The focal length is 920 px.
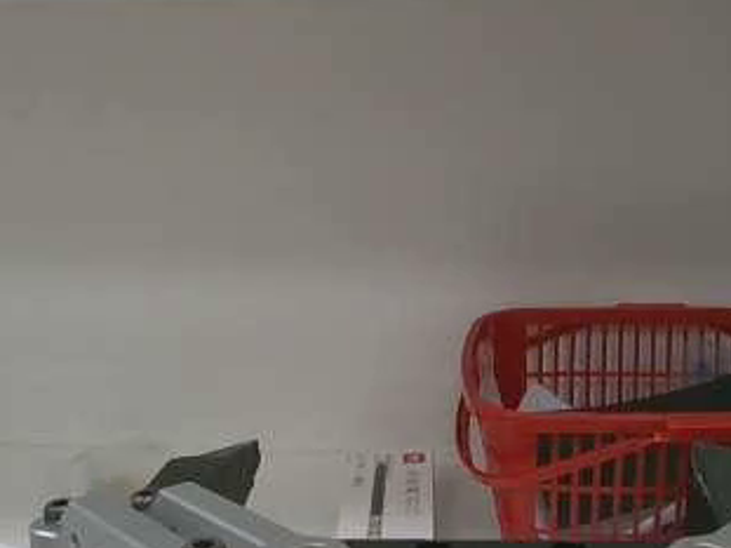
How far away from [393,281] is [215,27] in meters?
0.212

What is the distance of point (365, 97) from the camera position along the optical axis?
62.0cm

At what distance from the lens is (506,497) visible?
0.504 m

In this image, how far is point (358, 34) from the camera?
2.001ft

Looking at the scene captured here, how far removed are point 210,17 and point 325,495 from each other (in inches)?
13.13

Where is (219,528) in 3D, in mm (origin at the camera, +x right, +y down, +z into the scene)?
(-22, 38, 140)

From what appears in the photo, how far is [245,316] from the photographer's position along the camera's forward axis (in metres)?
0.676

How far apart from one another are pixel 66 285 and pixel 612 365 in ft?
1.307

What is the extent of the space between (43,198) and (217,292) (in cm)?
14.1

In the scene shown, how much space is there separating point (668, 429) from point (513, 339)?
18.6 centimetres

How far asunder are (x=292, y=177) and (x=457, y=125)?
120mm

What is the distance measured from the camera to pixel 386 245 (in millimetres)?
646

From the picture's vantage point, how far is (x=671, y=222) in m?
0.614

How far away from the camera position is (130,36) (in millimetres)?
632

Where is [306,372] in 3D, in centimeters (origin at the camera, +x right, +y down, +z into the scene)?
(-4.2, 7.2, 68.1)

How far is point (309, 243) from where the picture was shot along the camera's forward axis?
65.4cm

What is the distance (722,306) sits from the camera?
2.050ft

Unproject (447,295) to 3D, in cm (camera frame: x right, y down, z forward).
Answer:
(5.9, 1.5, 65.0)
